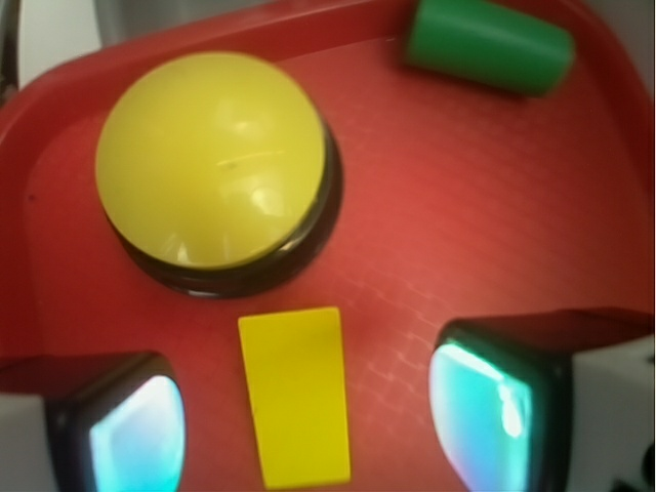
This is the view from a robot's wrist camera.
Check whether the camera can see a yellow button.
yes
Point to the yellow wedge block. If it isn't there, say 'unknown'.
(294, 394)
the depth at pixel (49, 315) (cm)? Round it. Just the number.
12
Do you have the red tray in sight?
yes
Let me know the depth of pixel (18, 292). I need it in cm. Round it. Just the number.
12
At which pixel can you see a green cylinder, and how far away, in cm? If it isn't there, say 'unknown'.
(490, 47), 12cm
